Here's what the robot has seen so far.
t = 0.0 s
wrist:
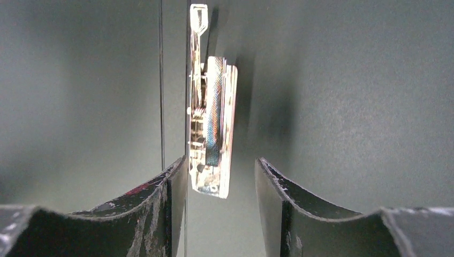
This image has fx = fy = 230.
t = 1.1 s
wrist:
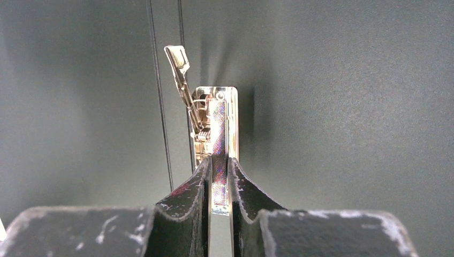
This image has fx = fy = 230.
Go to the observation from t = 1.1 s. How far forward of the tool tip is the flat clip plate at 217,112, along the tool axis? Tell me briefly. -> 1 inch along the approach axis.
